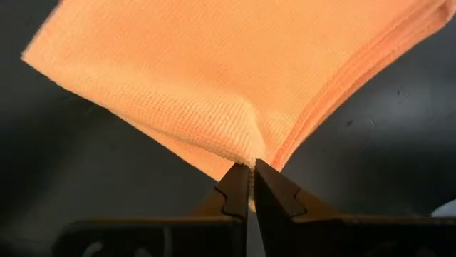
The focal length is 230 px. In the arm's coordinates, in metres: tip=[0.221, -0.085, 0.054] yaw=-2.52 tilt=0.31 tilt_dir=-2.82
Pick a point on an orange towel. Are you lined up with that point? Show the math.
Orange towel: at (225, 74)
Going straight down, the gripper lands at: (220, 123)
Gap right in the image ≈ 0.001 m
Gap up in the image ≈ 0.036 m
Image right, in the arm's axes = (cos(yaw), sin(yaw)) = (cos(-2.52), sin(-2.52)) = (-0.813, -0.582)
Image up, in the arm's axes = (-sin(yaw), cos(yaw)) = (0.582, -0.813)
Move = gap right × image right + gap up × image up = 0.001 × (-0.813, -0.582) + 0.036 × (0.582, -0.813) = (0.020, -0.030) m
Goal = tip + move = (0.221, -0.085) + (0.020, -0.030) = (0.241, -0.115) m
Length of the move = √(0.020² + (-0.030)²) = 0.036 m
Lined up (within 0.02 m)? 0.036 ≥ 0.02, so no
